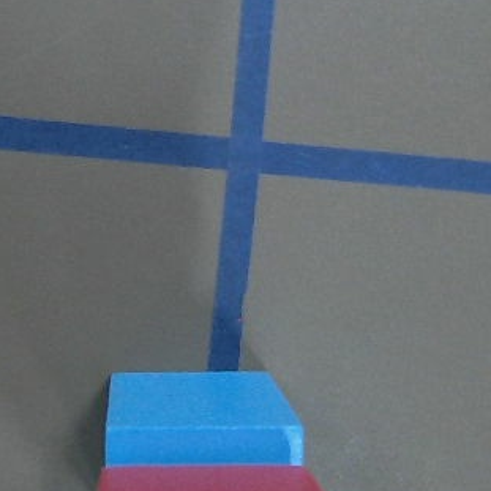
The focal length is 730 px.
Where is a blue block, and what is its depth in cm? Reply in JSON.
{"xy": [168, 419], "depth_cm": 18.9}
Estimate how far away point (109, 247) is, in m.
0.23
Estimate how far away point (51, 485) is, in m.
0.23
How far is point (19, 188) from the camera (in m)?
0.22
